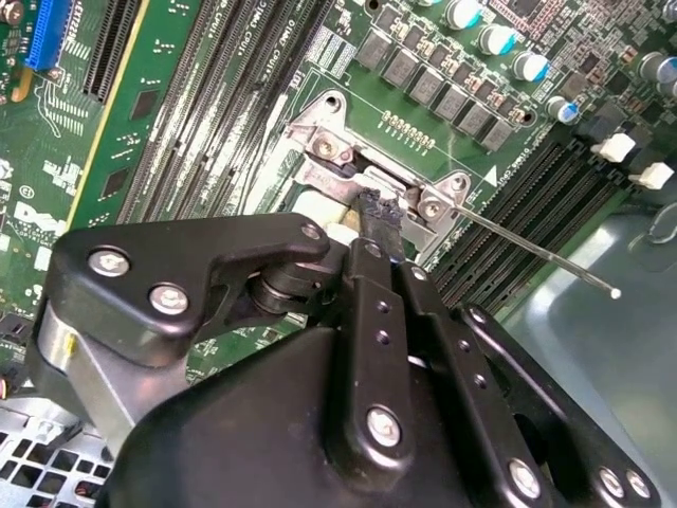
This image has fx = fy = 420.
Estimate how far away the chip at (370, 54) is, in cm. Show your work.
Real span ≈ 1.1 cm
Opposite edges: (364, 66), (382, 34)
Span in pixels = √((382 − 364)² + (66 − 34)²) = 37 px
Depth = focal length × real span / span in pixels = 420 × 1.1 / 37 = 12.5 cm
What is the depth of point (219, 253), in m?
0.086
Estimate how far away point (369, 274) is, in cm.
10.6
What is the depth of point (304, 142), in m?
0.148
